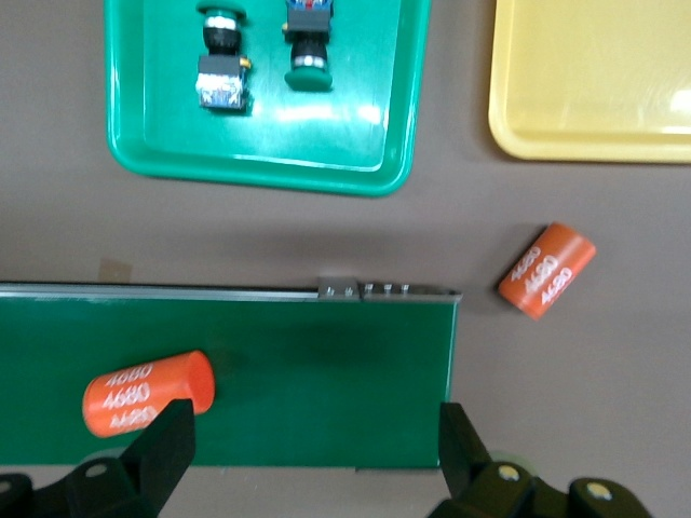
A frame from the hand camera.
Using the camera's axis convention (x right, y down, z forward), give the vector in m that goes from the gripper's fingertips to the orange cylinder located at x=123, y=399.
(-0.152, 0.041, 0.136)

